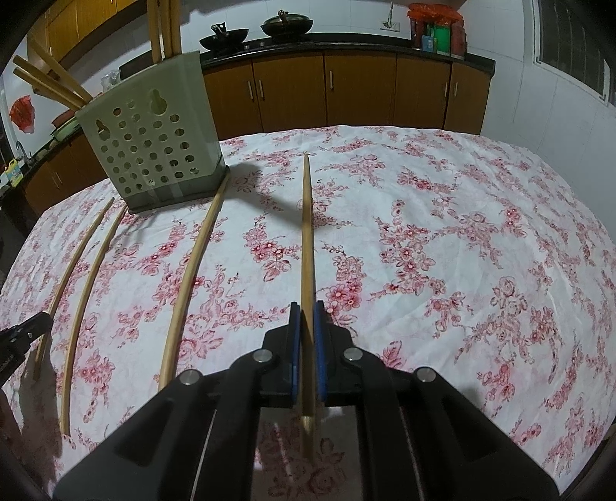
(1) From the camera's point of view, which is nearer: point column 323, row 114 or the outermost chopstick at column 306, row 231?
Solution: the outermost chopstick at column 306, row 231
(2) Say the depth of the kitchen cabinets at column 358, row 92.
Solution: ~43 inches
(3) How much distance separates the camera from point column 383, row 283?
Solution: ~6 inches
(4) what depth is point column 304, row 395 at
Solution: ~4 inches
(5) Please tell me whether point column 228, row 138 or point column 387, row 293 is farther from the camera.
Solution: point column 228, row 138
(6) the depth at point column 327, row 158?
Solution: ~10 inches
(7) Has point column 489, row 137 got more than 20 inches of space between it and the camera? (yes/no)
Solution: yes
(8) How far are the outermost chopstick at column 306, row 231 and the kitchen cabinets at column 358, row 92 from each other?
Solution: ~52 inches
